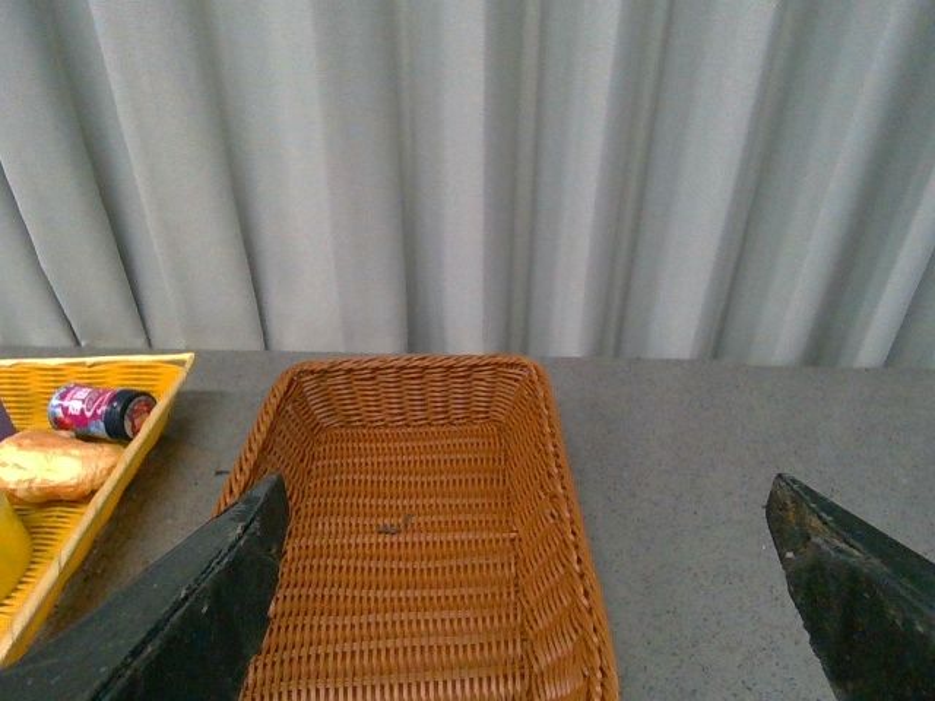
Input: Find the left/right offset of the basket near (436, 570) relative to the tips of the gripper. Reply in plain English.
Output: 0.032 meters left.
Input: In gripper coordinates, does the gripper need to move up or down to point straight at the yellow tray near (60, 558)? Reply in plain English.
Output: Shift down.
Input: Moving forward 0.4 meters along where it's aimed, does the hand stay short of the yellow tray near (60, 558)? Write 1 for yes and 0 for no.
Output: 0
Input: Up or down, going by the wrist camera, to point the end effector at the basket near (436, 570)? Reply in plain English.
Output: Shift down.
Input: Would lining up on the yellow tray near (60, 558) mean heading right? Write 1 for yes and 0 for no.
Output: 0
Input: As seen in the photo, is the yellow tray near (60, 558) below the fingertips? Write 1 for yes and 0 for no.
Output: 1.
